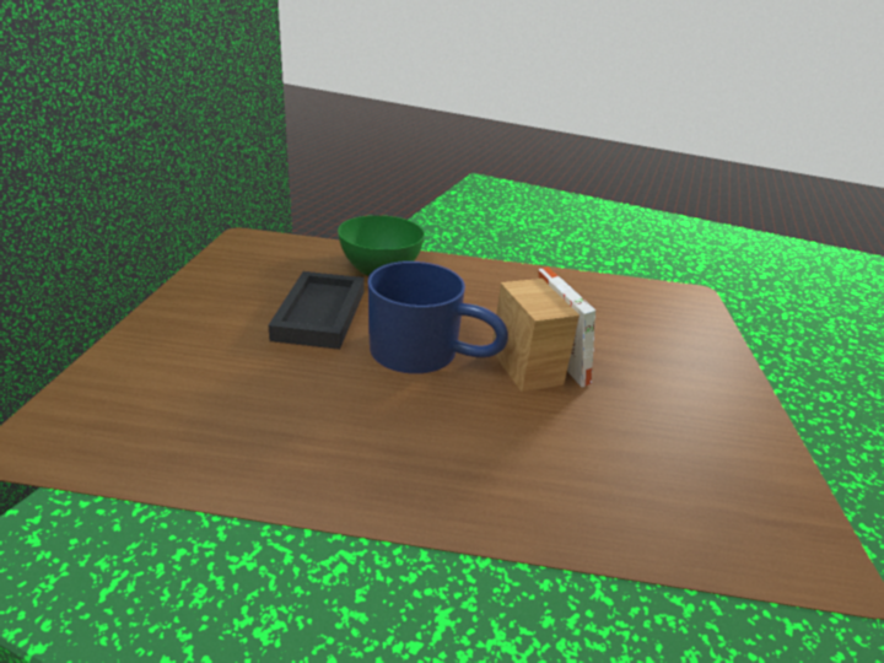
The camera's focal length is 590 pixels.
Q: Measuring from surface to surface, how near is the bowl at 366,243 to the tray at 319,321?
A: 18mm
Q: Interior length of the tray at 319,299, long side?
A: 86mm
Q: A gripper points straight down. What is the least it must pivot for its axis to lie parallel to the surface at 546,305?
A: 90 deg
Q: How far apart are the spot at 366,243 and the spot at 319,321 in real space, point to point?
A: 158mm
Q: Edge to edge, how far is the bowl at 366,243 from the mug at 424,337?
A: 71mm
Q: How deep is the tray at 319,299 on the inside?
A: 8mm
